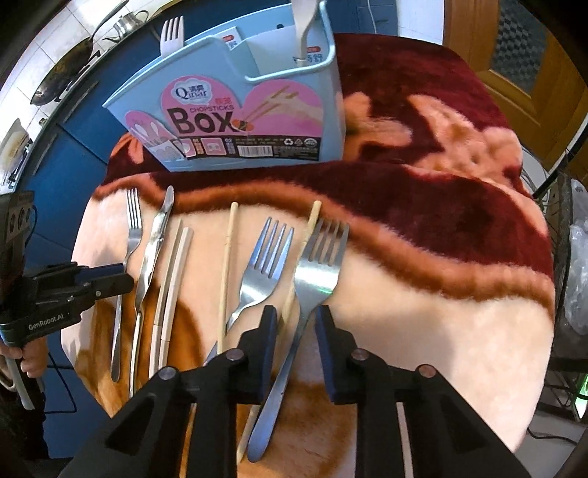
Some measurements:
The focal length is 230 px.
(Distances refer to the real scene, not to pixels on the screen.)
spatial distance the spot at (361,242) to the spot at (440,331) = 3 in
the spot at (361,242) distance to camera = 5 in
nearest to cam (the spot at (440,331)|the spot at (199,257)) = The spot at (440,331)
